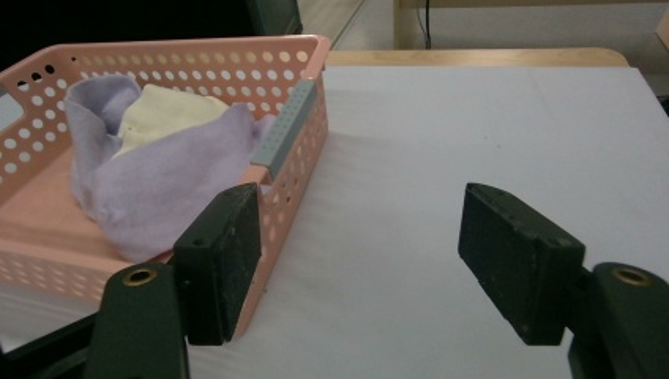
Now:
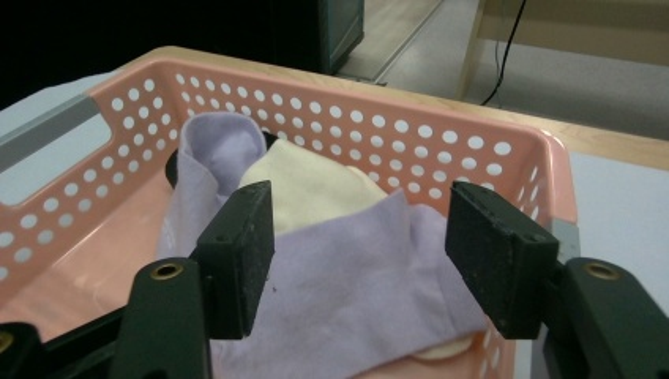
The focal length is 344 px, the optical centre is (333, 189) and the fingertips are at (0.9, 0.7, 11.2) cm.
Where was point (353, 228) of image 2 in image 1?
[203, 132]
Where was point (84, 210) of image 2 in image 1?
[11, 172]
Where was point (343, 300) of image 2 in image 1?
[199, 181]
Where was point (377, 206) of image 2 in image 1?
[223, 116]
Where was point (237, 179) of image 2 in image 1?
[123, 121]
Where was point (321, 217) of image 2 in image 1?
[180, 130]
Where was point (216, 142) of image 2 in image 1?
[107, 100]
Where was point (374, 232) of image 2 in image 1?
[221, 133]
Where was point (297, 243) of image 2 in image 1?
[159, 148]
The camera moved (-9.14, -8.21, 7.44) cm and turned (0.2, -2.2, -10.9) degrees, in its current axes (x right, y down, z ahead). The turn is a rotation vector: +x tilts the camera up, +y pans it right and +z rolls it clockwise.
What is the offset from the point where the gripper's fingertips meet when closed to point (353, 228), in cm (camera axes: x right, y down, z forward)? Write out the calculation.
Match in image 1: (203, 132)
Lens distortion: small
Without the rotation = (203, 132) rotated by (-0.2, 2.2, 10.9) degrees = (231, 112)
Parallax in x = 231 − 353 = -122 px
Pixels from centre = 231 − 333 = -102 px
Depth = (focal length × move right − pixels from centre × move ahead) / parallax = (344 × (-9.14) − (-102) × 7.44) / (-122) = (-3144.16 − (-758.88)) / (-122) = -2385.28 / (-122) = 19.6 cm
Right of the camera = (x − centre x) × depth / focal length = (353 − 333) × 19.6 / 344 = 1.1 cm
Down from the camera = (y − centre y) × depth / focal length = (228 − 189) × 19.6 / 344 = 2.2 cm
From the fingertips = (right, down, depth) − fingertips = (1.1, 2.2, 19.6) − (0.9, 0.7, 11.2) = (0.2, 1.5, 8.4) cm
Would the fingertips close on that exact spot? no
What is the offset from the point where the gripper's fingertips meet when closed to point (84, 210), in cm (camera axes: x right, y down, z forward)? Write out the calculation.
Match in image 1: (11, 172)
Lens distortion: small
Without the rotation = (11, 172) rotated by (-0.2, 2.2, 10.9) degrees = (43, 116)
Parallax in y = 116 − 210 = -94 px
Pixels from centre = 116 − 189 = -73 px
Depth = (focal length × move down − pixels from centre × move ahead) / parallax = (344 × (-8.21) − (-73) × 7.44) / (-94) = (-2824.24 − (-543.12)) / (-94) = -2281.12 / (-94) = 24.3 cm
Right of the camera ≈ -17.8 cm
Down from the camera ≈ 1.5 cm
From the fingertips = (right, down, depth) − fingertips = (-17.8, 1.5, 24.3) − (0.9, 0.7, 11.2) = (-18.7, 0.8, 13.1) cm
Would the fingertips close on that exact spot? no
